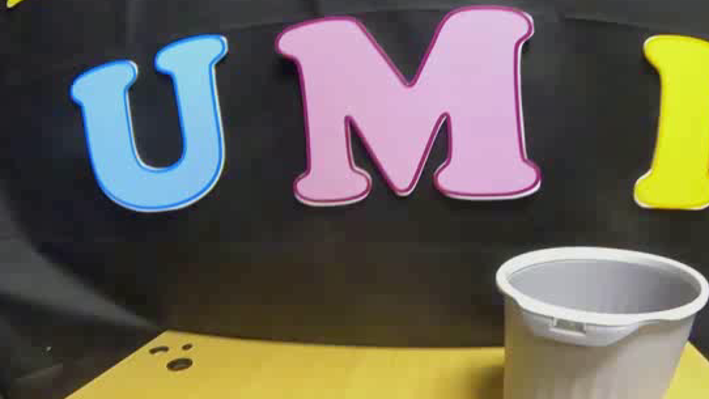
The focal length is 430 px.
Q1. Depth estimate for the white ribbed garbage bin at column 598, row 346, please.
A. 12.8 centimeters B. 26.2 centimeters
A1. B.

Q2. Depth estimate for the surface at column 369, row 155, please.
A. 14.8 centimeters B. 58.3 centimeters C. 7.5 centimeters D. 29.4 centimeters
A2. B.

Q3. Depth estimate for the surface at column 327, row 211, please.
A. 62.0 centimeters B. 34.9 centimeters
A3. A.

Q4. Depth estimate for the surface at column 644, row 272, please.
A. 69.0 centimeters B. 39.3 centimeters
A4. B.

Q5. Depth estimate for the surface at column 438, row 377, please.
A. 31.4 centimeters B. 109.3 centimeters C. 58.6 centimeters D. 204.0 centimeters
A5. C.

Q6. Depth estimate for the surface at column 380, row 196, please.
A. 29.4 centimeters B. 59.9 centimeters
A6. B.

